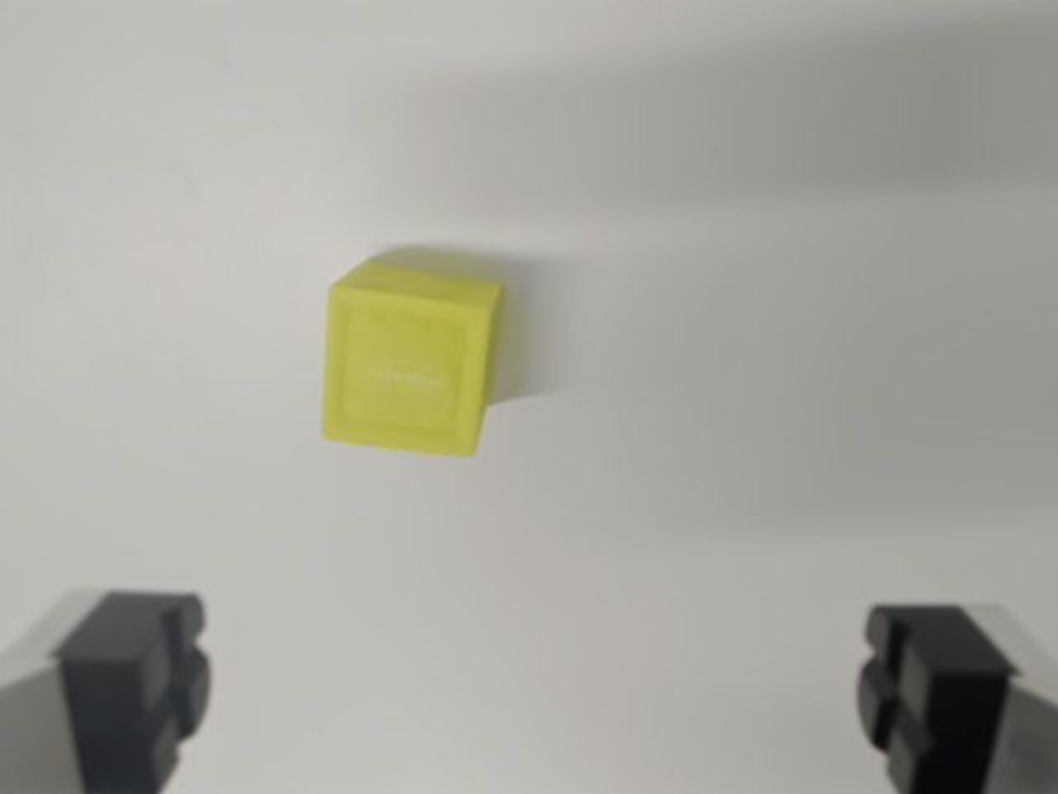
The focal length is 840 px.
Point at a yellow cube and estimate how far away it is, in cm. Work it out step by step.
Position in the image: (409, 331)
Edges: (327, 348), (492, 368)
Apparent size = √((492 - 327)² + (368 - 348)²) = 166 px
True size ≈ 5.6 cm
Distance from the camera = focal length · true size / apparent size = 840 · 5.6 / 166 = 28.3 cm
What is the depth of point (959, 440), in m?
0.344
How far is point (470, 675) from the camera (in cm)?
38.5
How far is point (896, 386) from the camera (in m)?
0.337
